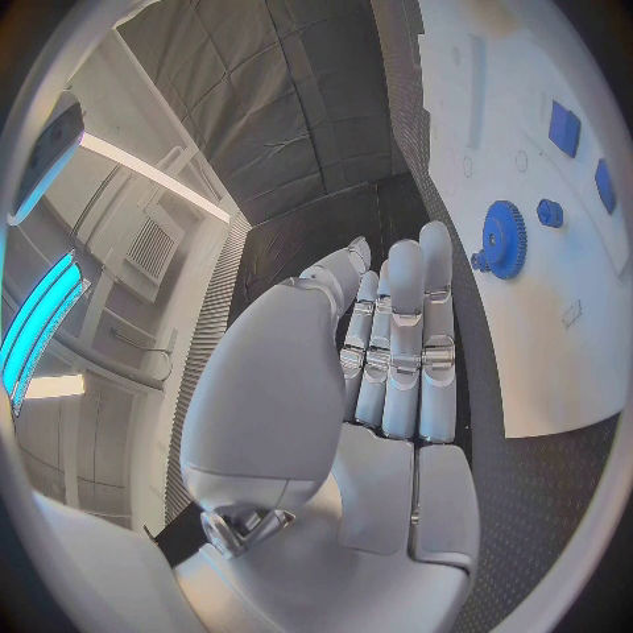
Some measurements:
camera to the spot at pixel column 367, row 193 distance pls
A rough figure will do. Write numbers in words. Nine hundred thirty-one millimetres
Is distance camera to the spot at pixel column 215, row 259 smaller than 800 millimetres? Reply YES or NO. NO
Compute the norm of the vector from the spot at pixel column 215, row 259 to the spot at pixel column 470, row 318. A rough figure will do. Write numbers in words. One thousand seven hundred thirty-one millimetres
